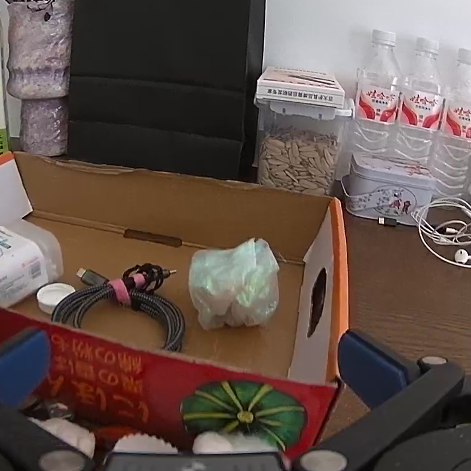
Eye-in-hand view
The real-world width of the translucent plastic bag at (232, 285) is close to 2.3 inches.
The camera sees the red cardboard box at a depth of 7.0 inches.
The real-world distance between the red cardboard box at (269, 382) and the translucent plastic bag at (232, 285) is approximately 4.3 inches.
Measured from the camera, the translucent plastic bag at (232, 285) is 11.2 inches away.
